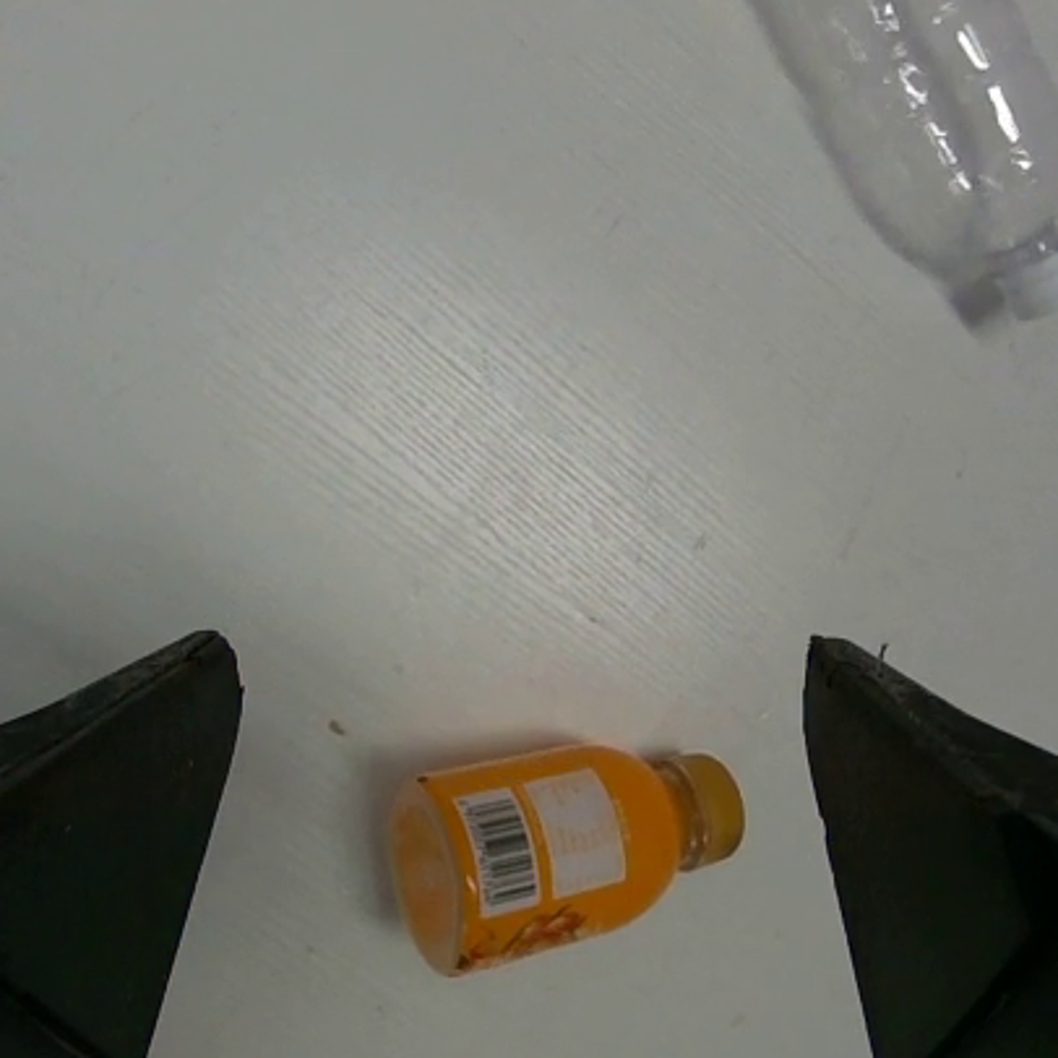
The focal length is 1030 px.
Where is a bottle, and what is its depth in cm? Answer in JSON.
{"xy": [530, 856], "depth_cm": 30.4}
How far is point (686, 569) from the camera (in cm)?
39.4
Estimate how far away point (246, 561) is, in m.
0.352
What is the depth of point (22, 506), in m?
0.334
